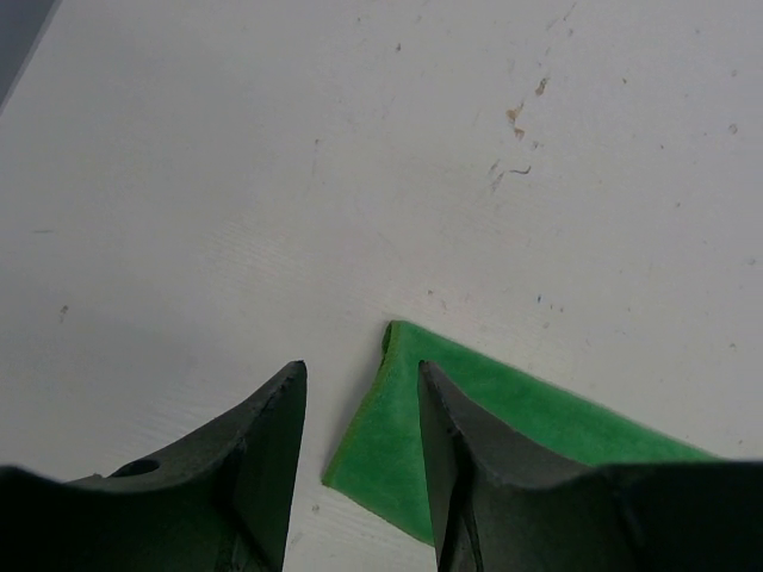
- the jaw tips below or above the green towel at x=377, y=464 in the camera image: above
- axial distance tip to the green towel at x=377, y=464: 0.030 m
